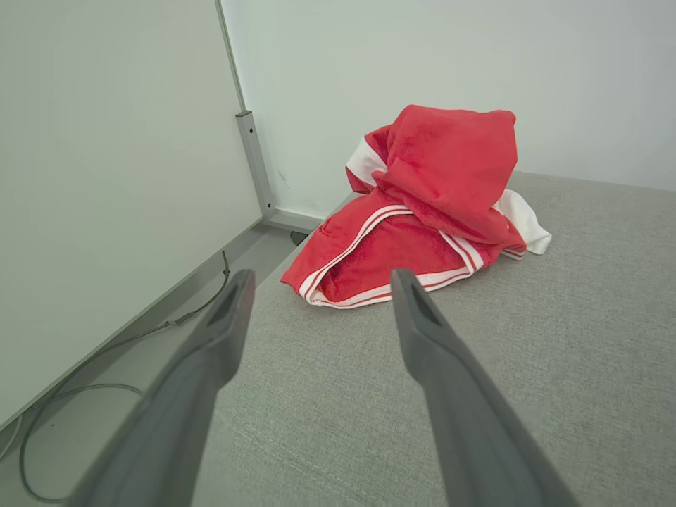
> What is the depth value of the spot at column 493, row 189? [centimetres] Round it. Digits only.
30
> What is the depth value of the spot at column 123, row 265? [centimetres] Round it. Digits only.
68
> What is the depth value of the spot at column 352, row 151? [centimetres] Round it. Digits only.
80
> What is the depth value of the spot at column 225, row 344? [centimetres] Round it. Digits only.
8
> What is the depth value of the spot at column 213, row 24? [centimetres] Round it. Digits only.
70
> What is the depth value of the spot at column 113, row 274? [centimetres] Round it. Digits only.
67
> Is the spot at column 253, row 158 out past 200 cm from the camera?
no
